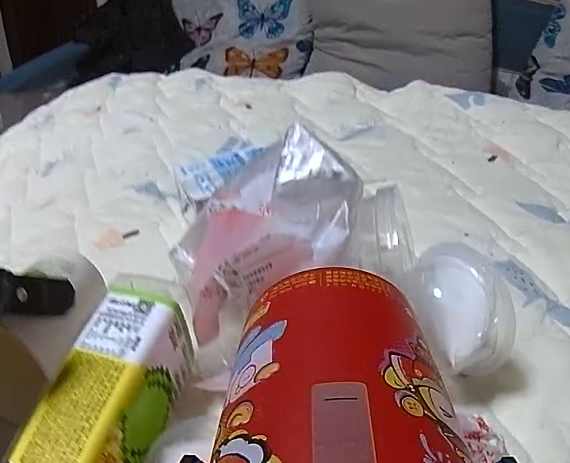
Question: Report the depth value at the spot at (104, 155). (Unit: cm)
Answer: 47.2

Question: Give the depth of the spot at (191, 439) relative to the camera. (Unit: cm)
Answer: 20.4

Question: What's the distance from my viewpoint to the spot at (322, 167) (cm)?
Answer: 17.0

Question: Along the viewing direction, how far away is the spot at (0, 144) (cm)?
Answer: 56.0

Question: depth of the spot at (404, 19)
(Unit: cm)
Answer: 140.4

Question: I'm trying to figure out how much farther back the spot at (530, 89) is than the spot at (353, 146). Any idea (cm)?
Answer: 87.4

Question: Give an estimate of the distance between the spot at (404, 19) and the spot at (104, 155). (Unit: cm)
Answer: 122.7

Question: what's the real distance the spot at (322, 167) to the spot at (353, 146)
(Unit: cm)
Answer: 27.2

